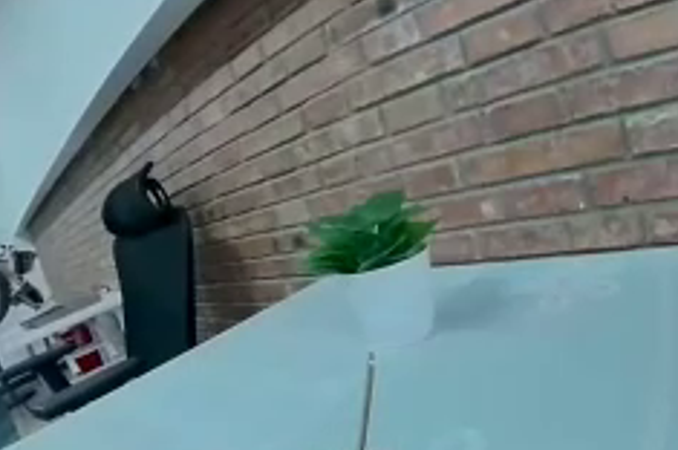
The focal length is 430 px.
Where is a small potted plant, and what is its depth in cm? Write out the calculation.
Location: (376, 240)
Endpoints: (372, 197), (372, 344)
Size in the image = 344 - 197 = 147 px
Physical size ≈ 16.6 cm
Distance = focal length * physical size / size in the image = 430 * 16.6 / 147 = 48.6 cm
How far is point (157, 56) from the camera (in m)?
1.117
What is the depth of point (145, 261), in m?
1.145
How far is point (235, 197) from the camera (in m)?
1.069
